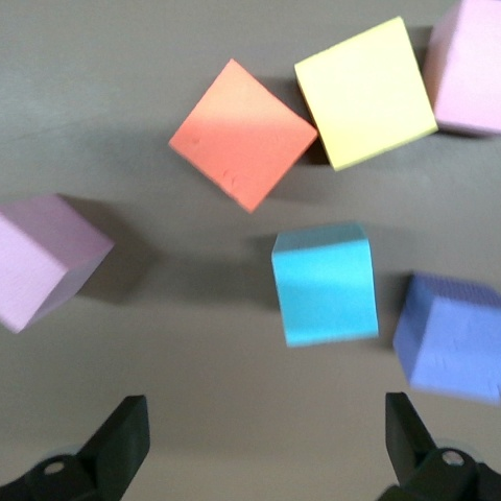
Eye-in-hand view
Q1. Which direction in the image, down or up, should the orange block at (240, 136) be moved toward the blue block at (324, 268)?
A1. down

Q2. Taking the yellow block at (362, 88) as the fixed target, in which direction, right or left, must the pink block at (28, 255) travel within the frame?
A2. right

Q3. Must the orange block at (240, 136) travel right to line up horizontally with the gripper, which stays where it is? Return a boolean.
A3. true

